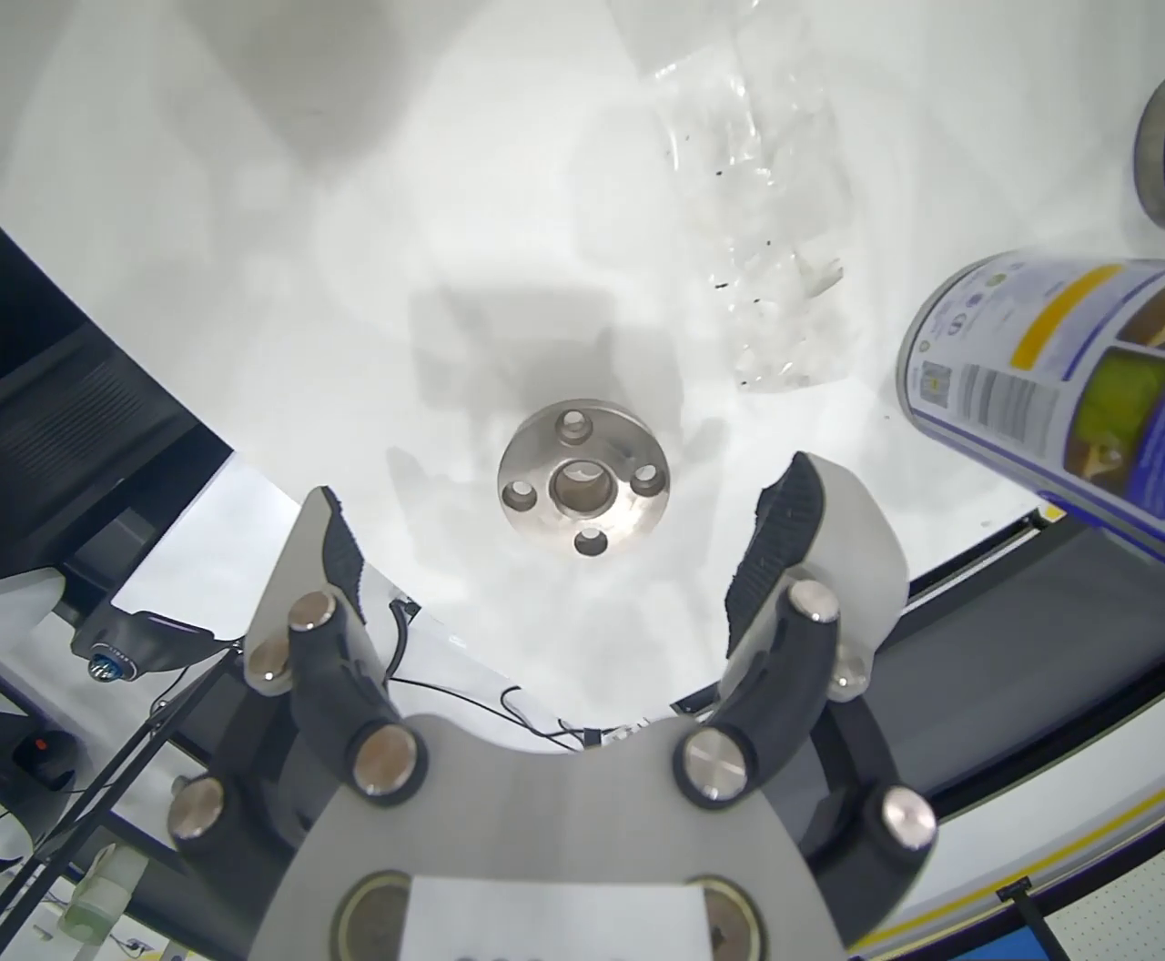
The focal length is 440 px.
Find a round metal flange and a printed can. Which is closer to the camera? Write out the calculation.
Round metal flange: pixel (584, 481), depth ≈ 14.7 cm
Printed can: pixel (980, 351), depth ≈ 10.6 cm
Compare the depths: 10.6 < 14.7
Closer: printed can
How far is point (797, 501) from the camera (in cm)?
9.4
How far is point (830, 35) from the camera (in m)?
0.104
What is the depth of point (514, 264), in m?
0.135
